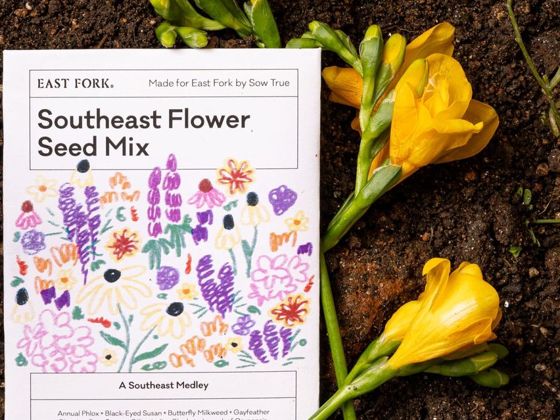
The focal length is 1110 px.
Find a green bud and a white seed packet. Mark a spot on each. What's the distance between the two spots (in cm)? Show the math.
Green bud: pixel (465, 365), depth ≈ 30.8 cm
White seed packet: pixel (158, 257), depth ≈ 32.3 cm
Offset in the image plane ≈ 9.0 cm
Depth offset = 32.3 - 30.8 = 1.5 cm
Distance = √(offset in the image plane² + depth offset²) = √(9.0² + 1.5²) = 9.1 cm
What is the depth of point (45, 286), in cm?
32.2
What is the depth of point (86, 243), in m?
0.322
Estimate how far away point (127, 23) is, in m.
0.321
